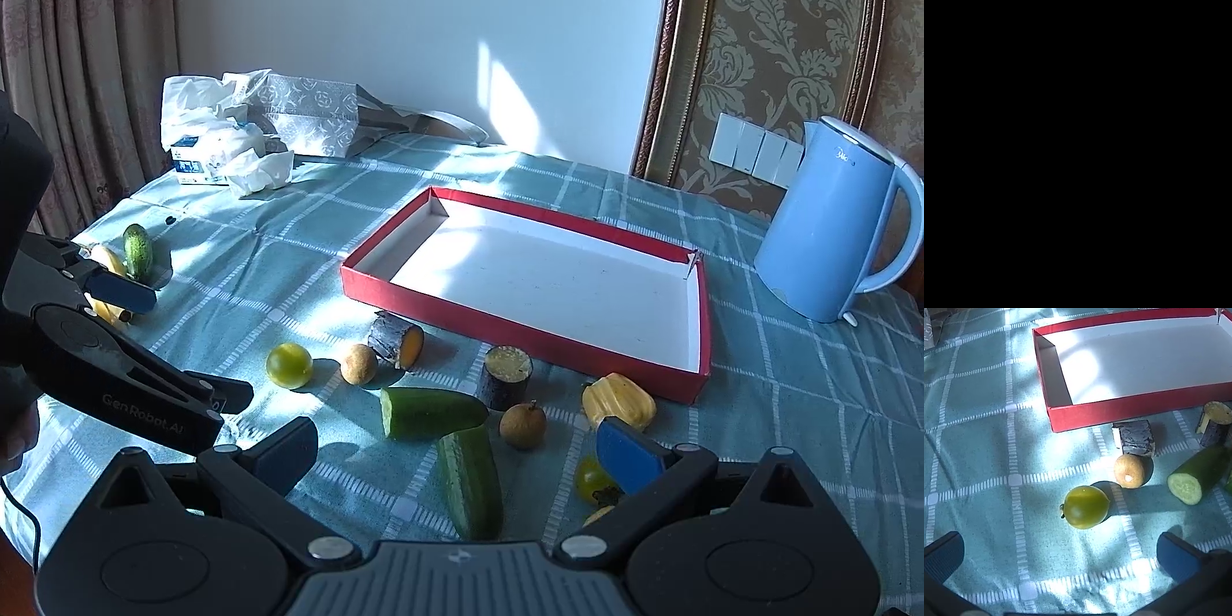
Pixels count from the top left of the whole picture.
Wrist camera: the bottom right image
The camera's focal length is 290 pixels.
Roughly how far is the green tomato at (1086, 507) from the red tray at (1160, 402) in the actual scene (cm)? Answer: Just about 14.0 cm.
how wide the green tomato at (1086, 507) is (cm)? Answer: 3.5 cm, roughly.
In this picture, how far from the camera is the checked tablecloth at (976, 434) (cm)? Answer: It's about 31.6 cm away.
